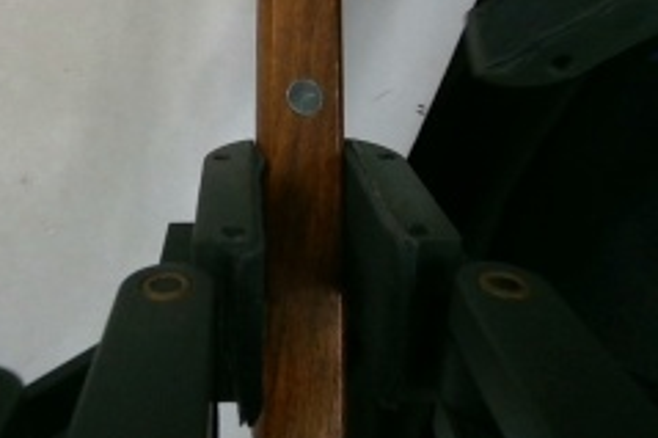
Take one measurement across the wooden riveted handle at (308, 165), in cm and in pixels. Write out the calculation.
Actual size ~ 1.1 cm
Endpoints: (268, 165), (340, 165)
Size in the image = 340 - 268 = 72 px
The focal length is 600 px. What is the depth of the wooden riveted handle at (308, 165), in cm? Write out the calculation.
Depth = focal length * actual size / size in the image = 600 * 1.1 / 72 = 9.2 cm
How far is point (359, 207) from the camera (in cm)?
8.3
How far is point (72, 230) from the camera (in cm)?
15.1
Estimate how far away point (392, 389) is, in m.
0.071
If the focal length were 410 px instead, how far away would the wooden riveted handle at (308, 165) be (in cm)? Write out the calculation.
Depth = focal length * actual size / size in the image = 410 * 1.1 / 72 = 6.3 cm
